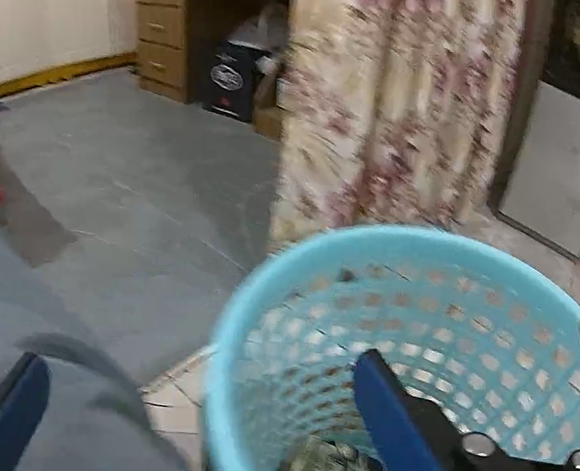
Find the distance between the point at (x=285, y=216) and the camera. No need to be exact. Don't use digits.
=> seventy-seven centimetres
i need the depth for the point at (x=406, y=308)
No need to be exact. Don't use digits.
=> thirty-one centimetres
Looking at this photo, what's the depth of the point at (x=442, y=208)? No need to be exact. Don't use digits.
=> one hundred thirteen centimetres
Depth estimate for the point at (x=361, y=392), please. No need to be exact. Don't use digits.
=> eleven centimetres
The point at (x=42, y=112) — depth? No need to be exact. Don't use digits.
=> one hundred seventy-two centimetres
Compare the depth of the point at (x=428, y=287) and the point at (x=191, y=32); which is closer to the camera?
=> the point at (x=428, y=287)
